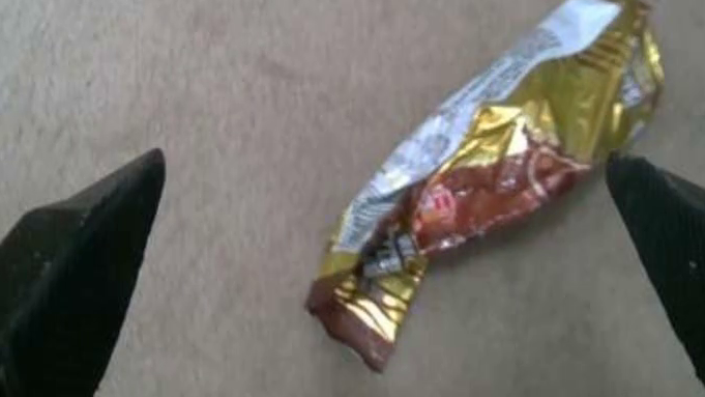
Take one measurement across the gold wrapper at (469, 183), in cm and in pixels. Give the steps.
Physical size: about 21.3 cm
Edge pixels: (319, 320), (648, 21)
Size in pixels = sqrt((648 - 319)^2 + (320 - 21)^2) = 445 px
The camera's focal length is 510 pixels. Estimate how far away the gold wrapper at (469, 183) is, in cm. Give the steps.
Depth = focal length * physical size / size in pixels = 510 * 21.3 / 445 = 24.4 cm
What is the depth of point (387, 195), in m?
0.256
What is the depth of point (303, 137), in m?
0.271
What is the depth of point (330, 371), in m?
0.231
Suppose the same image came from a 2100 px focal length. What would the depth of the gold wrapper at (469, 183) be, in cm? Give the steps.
Depth = focal length * physical size / size in pixels = 2100 * 21.3 / 445 = 100.5 cm
